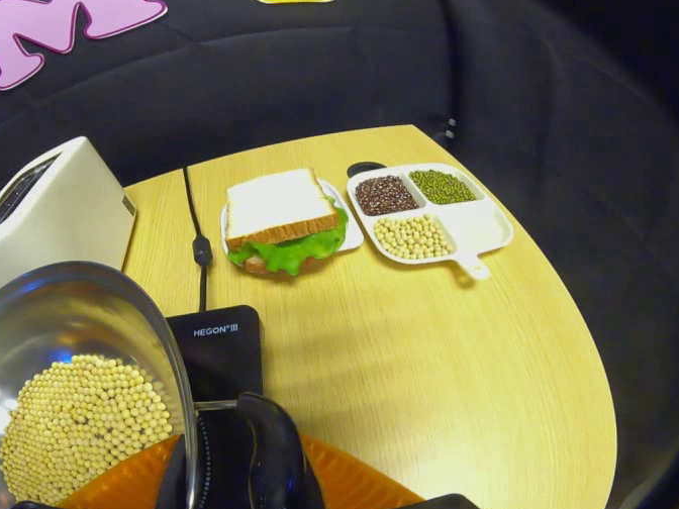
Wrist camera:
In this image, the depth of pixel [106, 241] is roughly 30.7 centimetres.
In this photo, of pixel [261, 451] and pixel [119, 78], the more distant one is pixel [119, 78].
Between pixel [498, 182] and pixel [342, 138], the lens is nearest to pixel [342, 138].
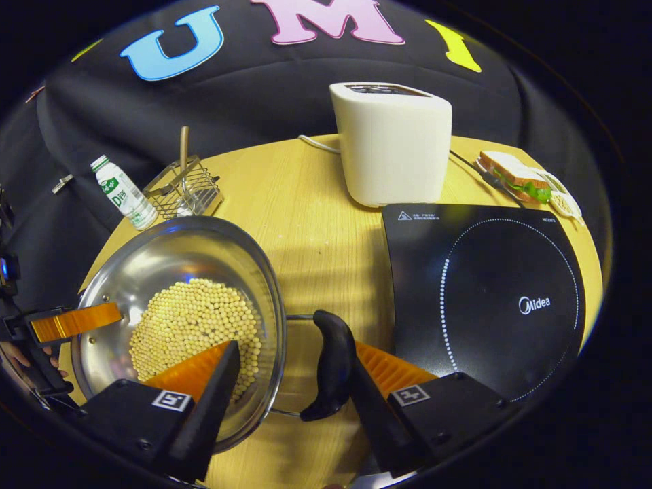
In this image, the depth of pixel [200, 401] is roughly 5.7 centimetres.
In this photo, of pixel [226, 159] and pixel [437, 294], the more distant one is pixel [226, 159].
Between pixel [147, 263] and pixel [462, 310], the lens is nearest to pixel [462, 310].
